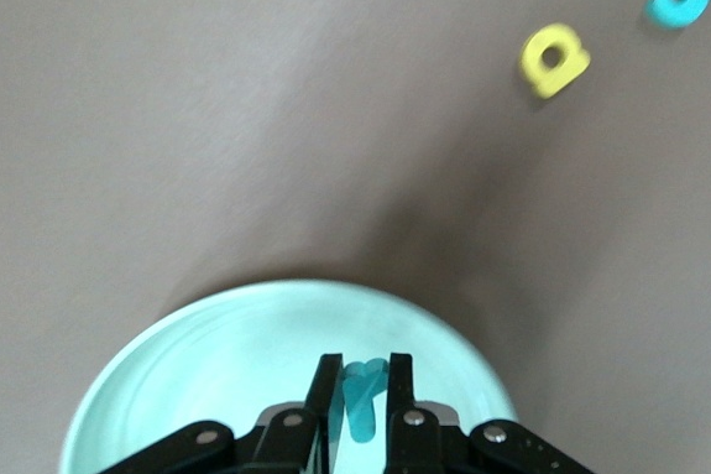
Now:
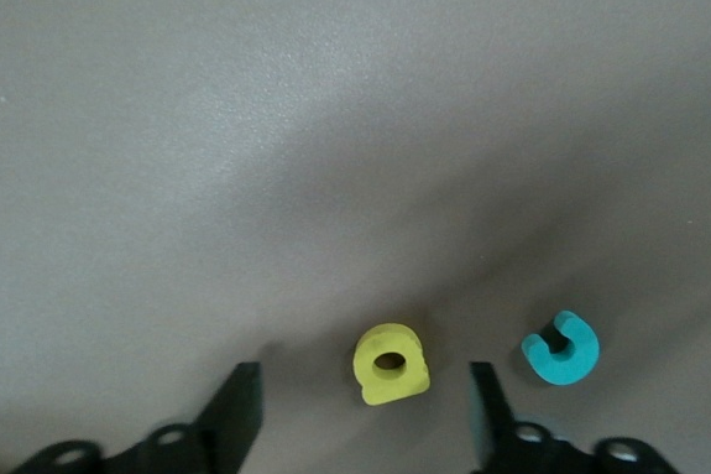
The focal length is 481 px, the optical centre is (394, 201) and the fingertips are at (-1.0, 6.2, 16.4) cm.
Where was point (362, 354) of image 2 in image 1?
[529, 55]
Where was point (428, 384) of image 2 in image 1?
[589, 58]
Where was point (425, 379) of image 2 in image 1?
[586, 54]
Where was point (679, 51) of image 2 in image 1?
out of view
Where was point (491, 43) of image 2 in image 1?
out of view
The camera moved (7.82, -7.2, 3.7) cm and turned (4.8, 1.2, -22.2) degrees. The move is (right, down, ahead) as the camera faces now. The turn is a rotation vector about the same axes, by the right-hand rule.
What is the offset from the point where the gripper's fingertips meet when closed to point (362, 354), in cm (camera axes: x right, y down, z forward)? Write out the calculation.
Match in image 1: (529, 55)
Lens distortion: small
Corrected for the turn = (529, 55) rotated by (-4.8, -1.2, 22.2) degrees = (553, 156)
Disparity in y = 156 - 354 = -198 px
Pixels from centre = 156 - 201 = -45 px
Depth = (focal length * move down - pixels from centre * move ahead) / disparity = (481 * (-7.2) - (-45) * 3.7) / (-198) = (-3463.2 - (-166.5)) / (-198) = -3296.7 / (-198) = 16.6 cm
Right of the camera = (x - centre x) * depth / focal length = (362 - 394) * 16.6 / 481 = -1.1 cm
Down from the camera = (y - centre y) * depth / focal length = (354 - 201) * 16.6 / 481 = 5.3 cm
Offset = (right, down, depth) - fingertips = (-1.1, 5.3, 16.6) - (-1.0, 6.2, 16.4) = (-0.1, -0.9, 0.2) cm
Between the fingers? yes
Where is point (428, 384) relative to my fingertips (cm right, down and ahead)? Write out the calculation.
Match in image 1: (589, 58)
Lens distortion: small
Corrected for the turn = (589, 58) rotated by (-4.8, -1.2, 22.2) degrees = (606, 181)
Disparity in y = 181 - 384 = -203 px
Pixels from centre = 181 - 201 = -20 px
Depth = (focal length * move down - pixels from centre * move ahead) / disparity = (481 * (-7.2) - (-20) * 3.7) / (-203) = (-3463.2 - (-74)) / (-203) = -3389.2 / (-203) = 16.7 cm
Right of the camera = (x - centre x) * depth / focal length = (428 - 394) * 16.7 / 481 = 1.2 cm
Down from the camera = (y - centre y) * depth / focal length = (384 - 201) * 16.7 / 481 = 6.4 cm
Offset = (right, down, depth) - fingertips = (1.2, 6.4, 16.7) - (-1.0, 6.2, 16.4) = (2.2, 0.2, 0.3) cm
Between the fingers? maybe
